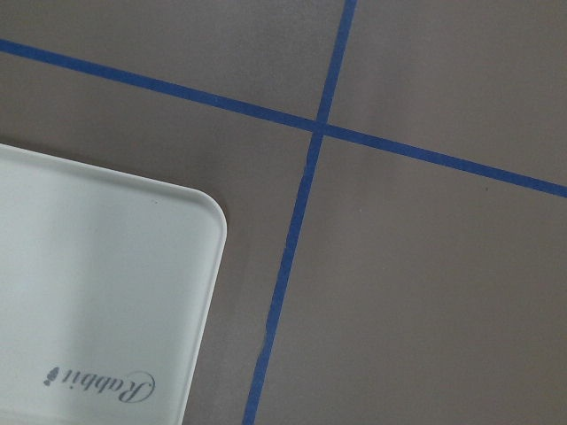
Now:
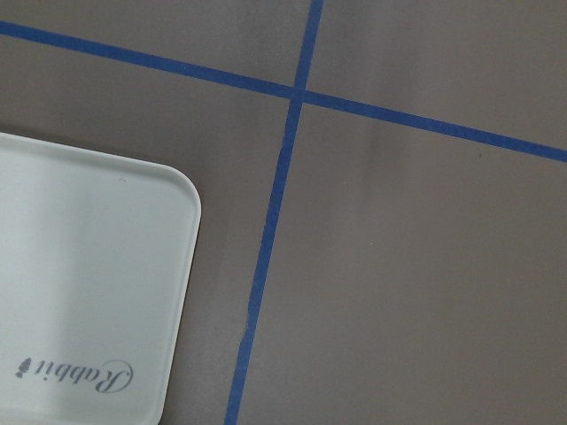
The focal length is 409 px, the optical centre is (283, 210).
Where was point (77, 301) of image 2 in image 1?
[106, 314]
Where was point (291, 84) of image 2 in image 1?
[314, 118]
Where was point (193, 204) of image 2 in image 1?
[219, 226]
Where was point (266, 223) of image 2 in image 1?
[285, 246]
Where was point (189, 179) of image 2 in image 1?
[216, 202]
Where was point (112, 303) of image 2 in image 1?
[138, 316]
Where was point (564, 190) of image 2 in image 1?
[563, 224]
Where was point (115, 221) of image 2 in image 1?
[146, 240]
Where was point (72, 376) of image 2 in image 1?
[97, 386]
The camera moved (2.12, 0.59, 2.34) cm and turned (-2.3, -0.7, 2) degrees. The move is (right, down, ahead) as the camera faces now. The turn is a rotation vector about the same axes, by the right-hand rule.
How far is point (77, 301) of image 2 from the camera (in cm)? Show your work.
Same point in image 1: (106, 314)
Lens distortion: small
With the camera's turn undone = (106, 314) rotated by (2.3, 0.7, -2) degrees = (117, 302)
Shift in x = 117 - 77 = 40 px
Pixels from centre = 117 - 283 = -166 px
Depth = (focal length × move right - pixels from centre × move ahead) / shift = (409 × 2.12 - (-166) × 2.34) / 40 = (867.08 - (-388.44)) / 40 = 1255.52 / 40 = 31.4 cm
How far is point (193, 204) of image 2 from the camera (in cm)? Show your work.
Same point in image 1: (219, 226)
Lens distortion: small
With the camera's turn undone = (219, 226) rotated by (2.3, 0.7, -2) degrees = (224, 212)
Shift in x = 224 - 193 = 31 px
Pixels from centre = 224 - 283 = -59 px
Depth = (focal length × move right - pixels from centre × move ahead) / shift = (409 × 2.12 - (-59) × 2.34) / 31 = (867.08 - (-138.06)) / 31 = 1005.14 / 31 = 32.4 cm
